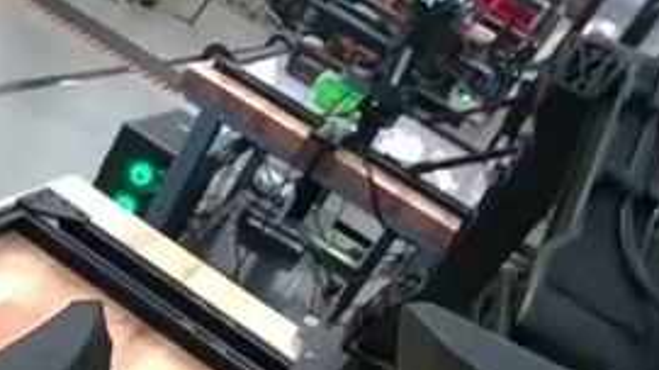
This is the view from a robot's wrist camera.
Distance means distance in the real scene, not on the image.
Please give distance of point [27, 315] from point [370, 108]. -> I'd say 139.5 cm.
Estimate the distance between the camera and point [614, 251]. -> That's 42.7 cm.
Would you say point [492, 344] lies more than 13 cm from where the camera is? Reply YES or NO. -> NO
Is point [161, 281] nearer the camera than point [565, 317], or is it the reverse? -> Point [565, 317] is in front.
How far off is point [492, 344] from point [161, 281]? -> About 72.5 cm, straight-line.
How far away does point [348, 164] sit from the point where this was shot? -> Its depth is about 178.7 cm.
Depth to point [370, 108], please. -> It's about 196.0 cm away.
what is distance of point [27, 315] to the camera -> I'd say 64.2 cm.
